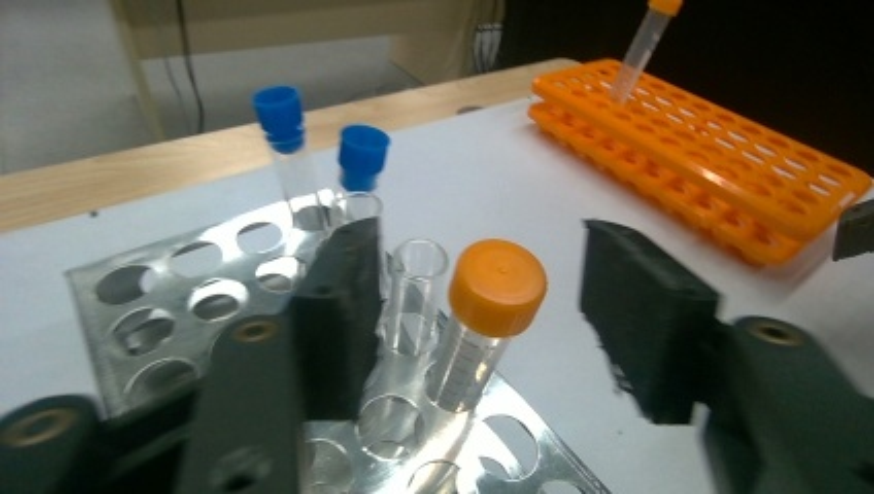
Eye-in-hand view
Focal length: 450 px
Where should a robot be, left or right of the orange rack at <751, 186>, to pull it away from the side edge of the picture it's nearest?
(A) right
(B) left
B
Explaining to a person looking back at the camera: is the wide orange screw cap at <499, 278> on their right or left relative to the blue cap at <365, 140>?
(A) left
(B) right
A
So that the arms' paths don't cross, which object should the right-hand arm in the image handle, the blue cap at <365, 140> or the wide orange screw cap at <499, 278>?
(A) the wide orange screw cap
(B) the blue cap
A
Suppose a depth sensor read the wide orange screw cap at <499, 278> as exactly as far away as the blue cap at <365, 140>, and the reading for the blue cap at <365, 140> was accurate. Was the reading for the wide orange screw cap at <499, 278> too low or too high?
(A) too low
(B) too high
B
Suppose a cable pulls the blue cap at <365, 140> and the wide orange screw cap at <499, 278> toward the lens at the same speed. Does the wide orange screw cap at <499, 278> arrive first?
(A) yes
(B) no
A
